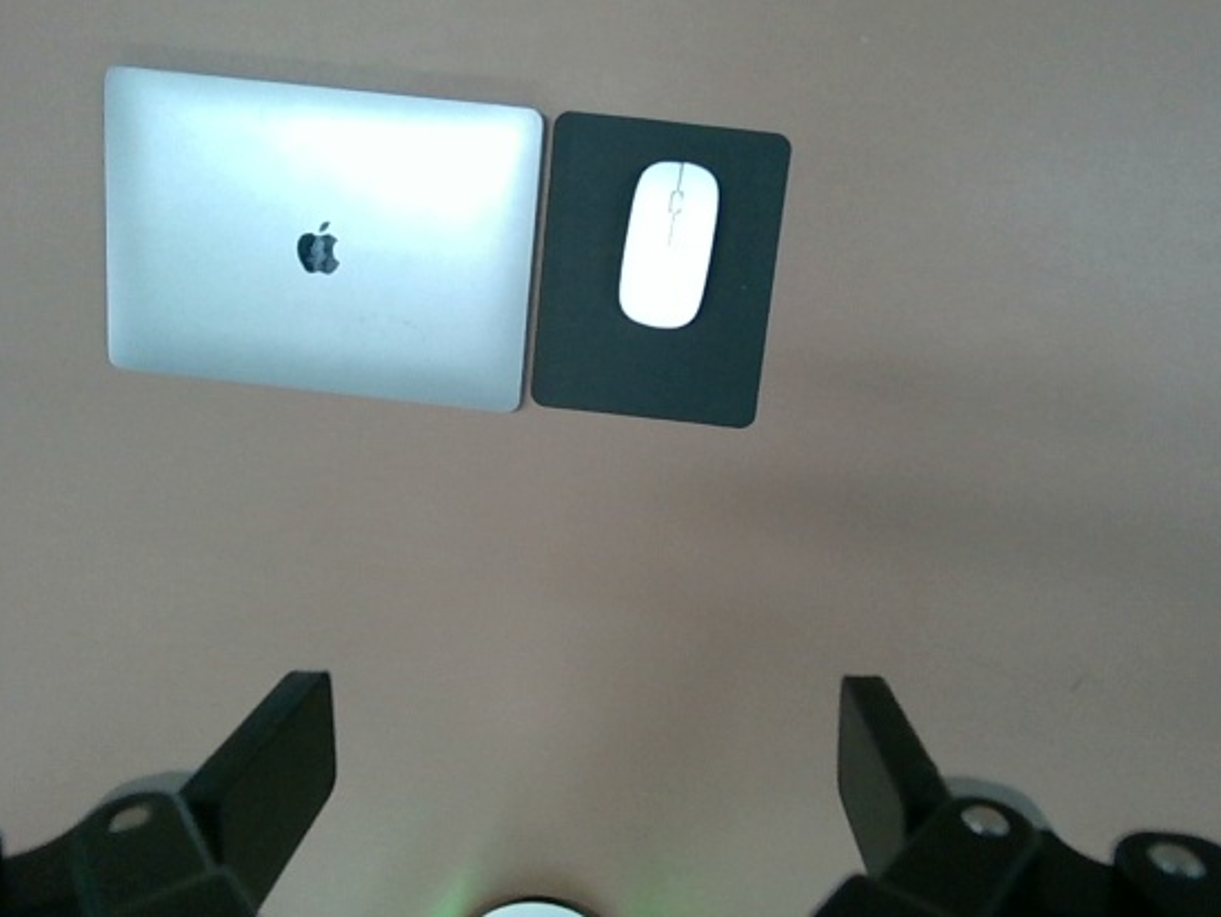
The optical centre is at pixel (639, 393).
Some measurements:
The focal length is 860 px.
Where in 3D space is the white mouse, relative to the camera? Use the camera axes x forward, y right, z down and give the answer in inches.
(23.3, 0.9, -5.2)

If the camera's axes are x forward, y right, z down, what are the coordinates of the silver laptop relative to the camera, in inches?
(23.9, -9.2, -4.3)

